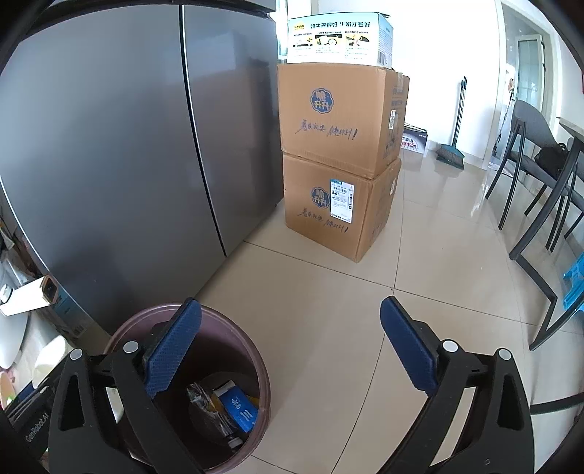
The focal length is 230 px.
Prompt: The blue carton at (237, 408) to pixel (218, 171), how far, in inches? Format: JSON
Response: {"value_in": 23.0}

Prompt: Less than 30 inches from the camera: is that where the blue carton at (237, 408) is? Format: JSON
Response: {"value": true}

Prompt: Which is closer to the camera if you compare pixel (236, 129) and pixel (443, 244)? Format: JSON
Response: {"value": "pixel (236, 129)"}

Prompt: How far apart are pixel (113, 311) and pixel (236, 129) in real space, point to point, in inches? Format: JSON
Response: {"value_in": 22.1}

